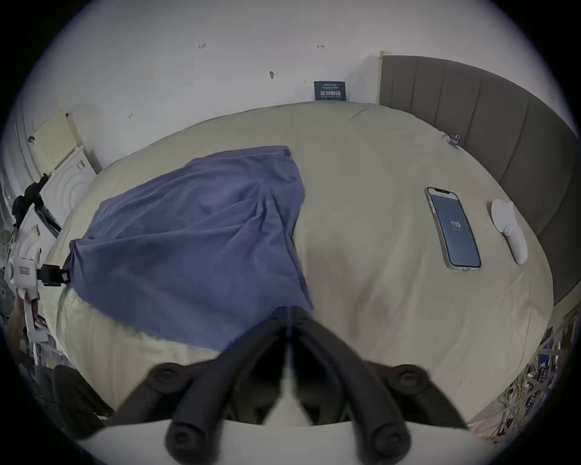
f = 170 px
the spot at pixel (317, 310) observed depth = 148 millimetres
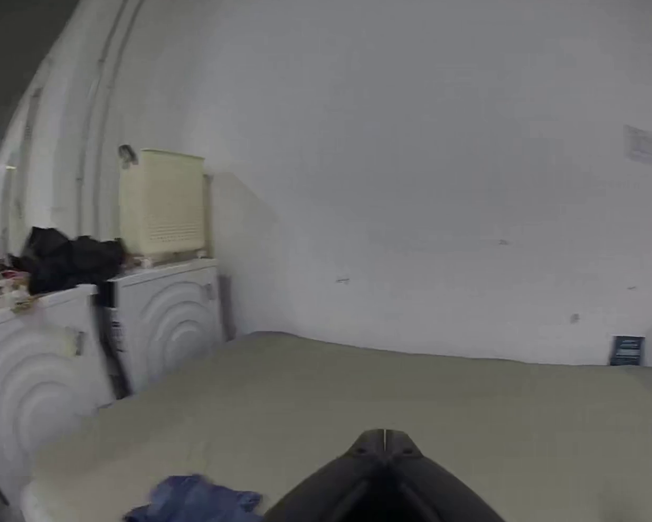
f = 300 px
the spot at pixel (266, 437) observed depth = 647 millimetres
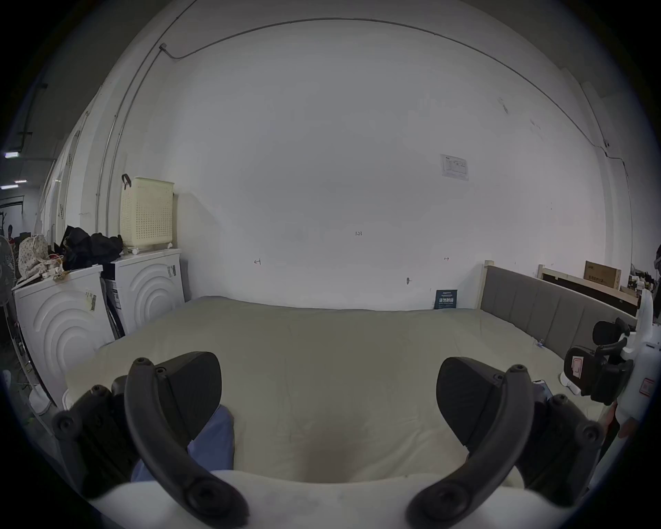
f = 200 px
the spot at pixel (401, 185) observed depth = 1096 millimetres
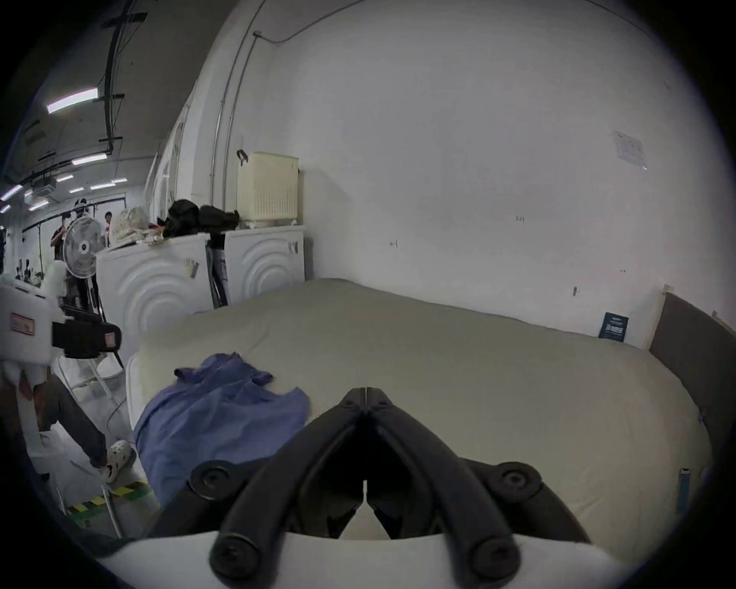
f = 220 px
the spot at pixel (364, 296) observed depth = 1093 millimetres
